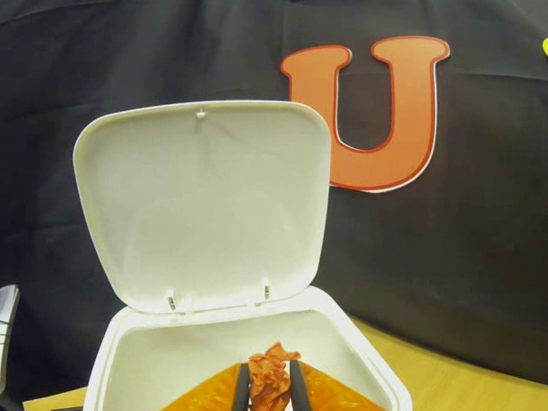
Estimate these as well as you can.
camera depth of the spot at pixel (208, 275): 0.247 m
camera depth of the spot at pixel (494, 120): 0.283 m
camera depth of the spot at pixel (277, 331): 0.275 m
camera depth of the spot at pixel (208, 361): 0.271 m
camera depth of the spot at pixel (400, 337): 0.480 m
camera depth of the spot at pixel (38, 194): 0.683 m
